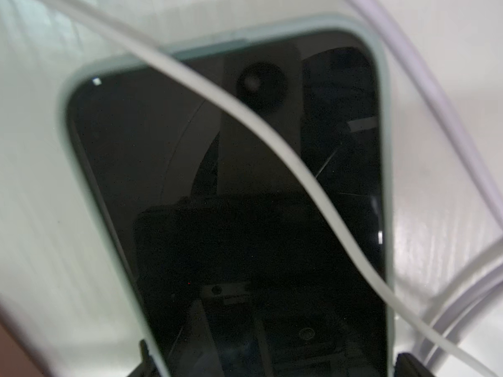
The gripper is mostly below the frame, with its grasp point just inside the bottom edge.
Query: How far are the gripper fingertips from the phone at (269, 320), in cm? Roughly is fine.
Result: 2 cm
